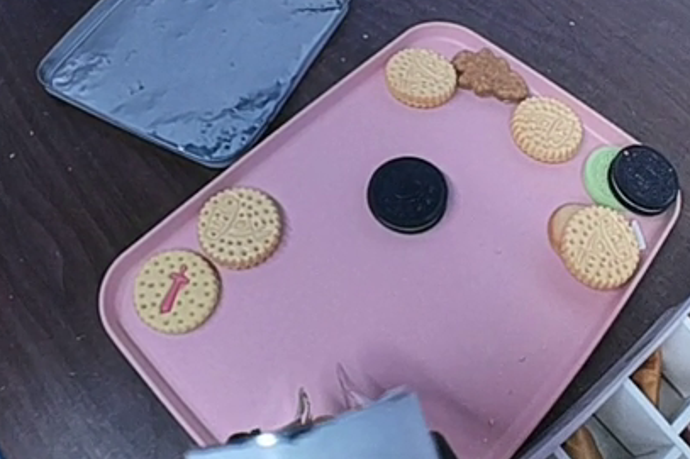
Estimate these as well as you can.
From the cookies seen at x=239, y=227, the spot where the white divided box seen at x=595, y=395 is lies, in the camera's frame, 17.1 cm right, 6.9 cm down and 8.5 cm back.
Horizontal move in the image needed to bring the cookies to the pink tray seen at x=490, y=307: right.
The way the white divided box seen at x=595, y=395 must go, vertically in the frame, to land at the pink tray seen at x=490, y=307 is up.
